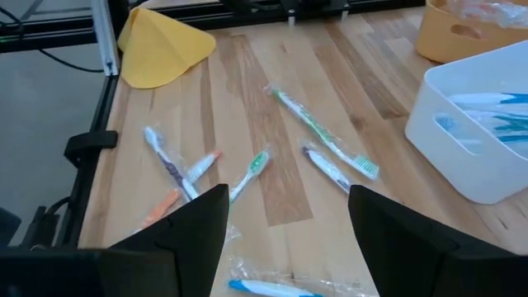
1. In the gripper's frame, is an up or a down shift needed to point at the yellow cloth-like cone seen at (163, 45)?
up
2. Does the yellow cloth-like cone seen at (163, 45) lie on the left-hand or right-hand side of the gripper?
left
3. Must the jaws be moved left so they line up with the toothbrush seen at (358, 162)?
nope
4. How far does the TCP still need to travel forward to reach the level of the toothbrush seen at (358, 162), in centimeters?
17.9 centimeters
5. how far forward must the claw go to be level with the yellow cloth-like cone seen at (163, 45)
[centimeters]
33.6 centimeters
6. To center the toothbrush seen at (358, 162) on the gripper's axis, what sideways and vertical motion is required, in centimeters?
right: 9.4 centimeters / down: 6.2 centimeters
